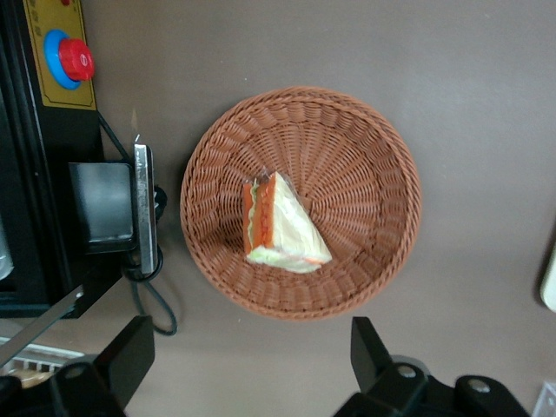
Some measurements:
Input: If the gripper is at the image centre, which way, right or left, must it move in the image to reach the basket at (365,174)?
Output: right
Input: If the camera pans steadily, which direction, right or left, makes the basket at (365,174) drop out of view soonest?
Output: left
